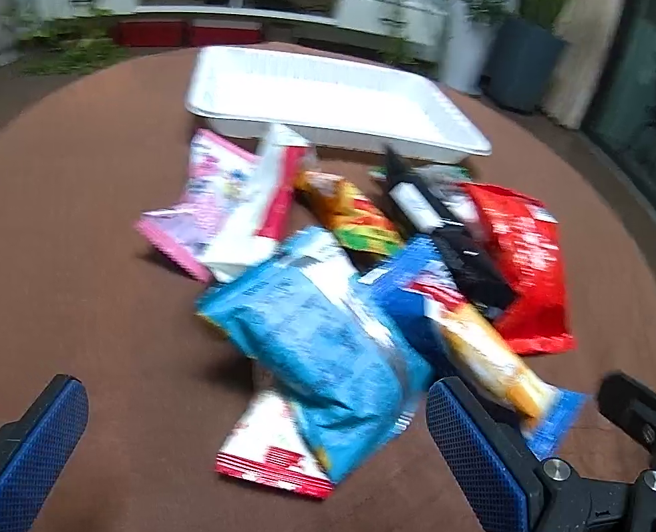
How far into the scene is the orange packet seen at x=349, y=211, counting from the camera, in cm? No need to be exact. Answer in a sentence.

The estimated depth of the orange packet seen at x=349, y=211 from the camera is 26 centimeters.

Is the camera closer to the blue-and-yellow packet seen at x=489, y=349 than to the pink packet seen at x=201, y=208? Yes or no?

yes

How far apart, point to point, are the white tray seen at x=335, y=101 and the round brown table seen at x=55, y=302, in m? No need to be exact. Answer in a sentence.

The distance from the white tray seen at x=335, y=101 to the round brown table seen at x=55, y=302 is 0.41 meters.

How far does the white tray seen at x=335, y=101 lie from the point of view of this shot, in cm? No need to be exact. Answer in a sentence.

In camera coordinates, the white tray seen at x=335, y=101 has a depth of 50 centimeters.

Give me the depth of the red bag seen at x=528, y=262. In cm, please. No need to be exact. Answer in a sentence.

The range from the camera to the red bag seen at x=528, y=262 is 27 centimeters.

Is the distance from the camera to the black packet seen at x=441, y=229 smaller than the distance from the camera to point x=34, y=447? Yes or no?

no

